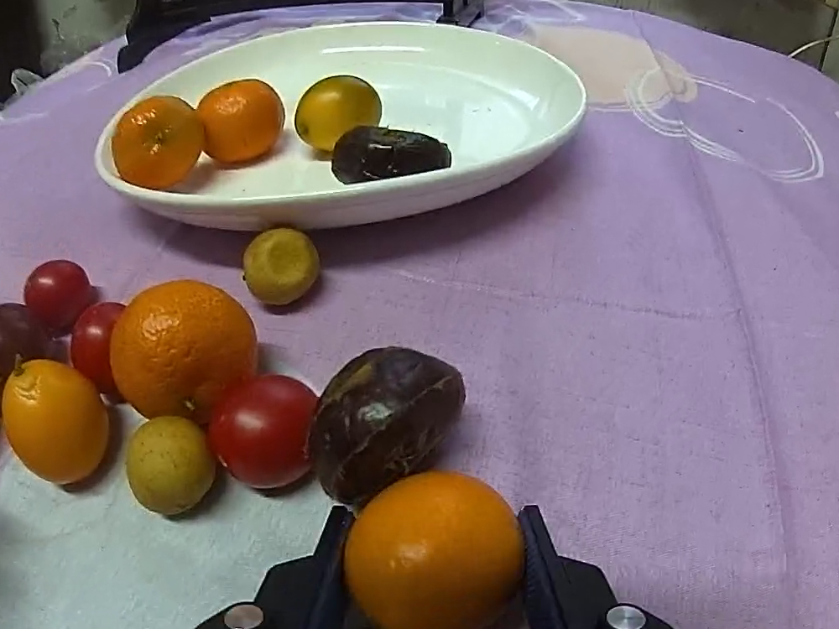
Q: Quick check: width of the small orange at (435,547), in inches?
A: 1.5 inches.
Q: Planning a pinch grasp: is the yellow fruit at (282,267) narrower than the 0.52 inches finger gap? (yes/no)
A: No.
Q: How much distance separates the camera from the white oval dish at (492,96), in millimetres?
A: 268 millimetres.
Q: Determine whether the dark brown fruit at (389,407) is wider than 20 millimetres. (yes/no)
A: Yes.
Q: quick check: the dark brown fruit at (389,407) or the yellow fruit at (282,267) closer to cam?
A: The dark brown fruit.
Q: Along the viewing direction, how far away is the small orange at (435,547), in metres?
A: 0.094 metres.
